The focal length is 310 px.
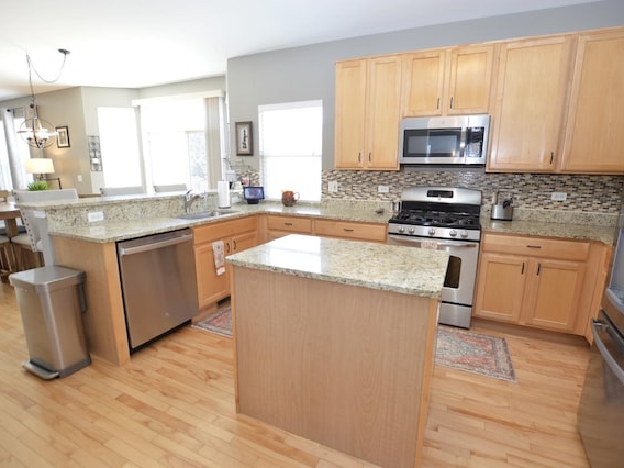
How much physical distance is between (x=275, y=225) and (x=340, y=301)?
7.33ft

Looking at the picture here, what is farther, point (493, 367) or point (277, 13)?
point (277, 13)

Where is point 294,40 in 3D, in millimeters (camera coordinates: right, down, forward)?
(-184, -2177, 3528)

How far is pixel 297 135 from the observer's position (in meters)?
3.92

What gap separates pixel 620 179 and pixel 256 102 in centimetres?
390

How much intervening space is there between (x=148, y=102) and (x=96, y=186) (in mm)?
1866

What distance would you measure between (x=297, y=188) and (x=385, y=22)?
2.02 meters

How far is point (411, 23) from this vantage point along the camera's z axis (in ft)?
9.93

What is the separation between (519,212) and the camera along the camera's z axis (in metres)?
2.89

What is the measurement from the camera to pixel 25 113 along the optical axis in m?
6.82

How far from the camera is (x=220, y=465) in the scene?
59.3 inches

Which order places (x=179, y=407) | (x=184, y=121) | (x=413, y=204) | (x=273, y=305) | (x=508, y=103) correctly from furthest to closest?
(x=184, y=121) > (x=413, y=204) > (x=508, y=103) > (x=179, y=407) > (x=273, y=305)

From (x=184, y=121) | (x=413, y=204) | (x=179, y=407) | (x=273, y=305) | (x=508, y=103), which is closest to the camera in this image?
(x=273, y=305)

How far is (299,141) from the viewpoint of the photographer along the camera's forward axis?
12.8ft

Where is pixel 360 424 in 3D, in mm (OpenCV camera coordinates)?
(231, 891, 1454)

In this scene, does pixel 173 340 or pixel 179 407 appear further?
pixel 173 340

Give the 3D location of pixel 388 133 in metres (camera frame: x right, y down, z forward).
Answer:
(0.76, -0.99, 3.04)

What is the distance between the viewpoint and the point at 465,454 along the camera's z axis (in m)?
1.52

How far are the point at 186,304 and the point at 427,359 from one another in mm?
2121

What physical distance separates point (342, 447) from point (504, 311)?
1857 millimetres

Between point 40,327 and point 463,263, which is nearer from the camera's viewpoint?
point 40,327

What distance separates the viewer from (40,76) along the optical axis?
17.0ft

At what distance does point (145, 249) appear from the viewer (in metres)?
2.30
